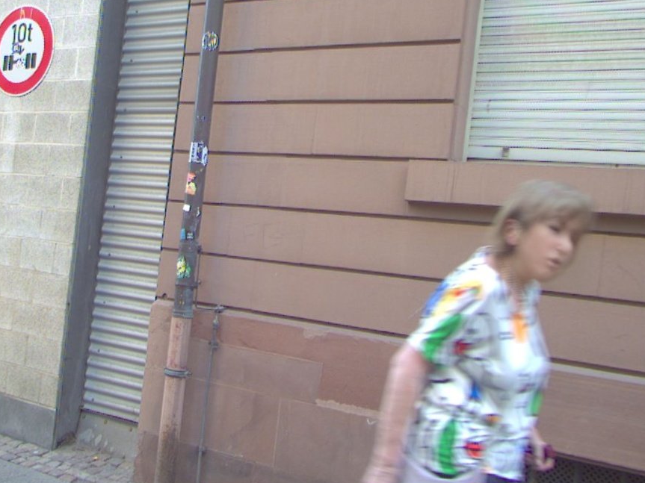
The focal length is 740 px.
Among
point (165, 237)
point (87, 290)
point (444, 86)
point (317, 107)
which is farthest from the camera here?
point (87, 290)

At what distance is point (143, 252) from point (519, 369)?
2861 mm

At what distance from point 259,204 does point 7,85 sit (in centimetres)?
206

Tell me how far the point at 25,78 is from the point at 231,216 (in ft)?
5.91

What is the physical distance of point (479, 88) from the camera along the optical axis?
380 cm

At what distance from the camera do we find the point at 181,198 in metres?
4.13

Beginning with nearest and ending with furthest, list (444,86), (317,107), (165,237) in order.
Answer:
(444,86) → (317,107) → (165,237)

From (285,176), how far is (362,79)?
0.60 m

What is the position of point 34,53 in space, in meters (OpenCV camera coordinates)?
(-1.87, -1.18, 4.57)

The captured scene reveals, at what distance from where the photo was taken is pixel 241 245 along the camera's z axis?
393cm

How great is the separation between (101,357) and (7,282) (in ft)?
2.67

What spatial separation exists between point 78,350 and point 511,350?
3.14 m

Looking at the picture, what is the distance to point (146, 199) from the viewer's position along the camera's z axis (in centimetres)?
449

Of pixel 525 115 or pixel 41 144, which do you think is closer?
pixel 525 115

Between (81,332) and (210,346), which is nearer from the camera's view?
(210,346)

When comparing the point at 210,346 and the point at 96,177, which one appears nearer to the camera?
the point at 210,346

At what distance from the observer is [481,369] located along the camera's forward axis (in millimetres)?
2105

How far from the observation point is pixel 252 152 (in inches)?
155

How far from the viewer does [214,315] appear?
12.9ft

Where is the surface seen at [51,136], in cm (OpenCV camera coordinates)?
(-174, -66, 455)

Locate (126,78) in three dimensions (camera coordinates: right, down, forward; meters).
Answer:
(-1.25, -1.00, 4.60)

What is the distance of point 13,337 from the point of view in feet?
14.8

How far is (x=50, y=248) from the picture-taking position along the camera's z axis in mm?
4450
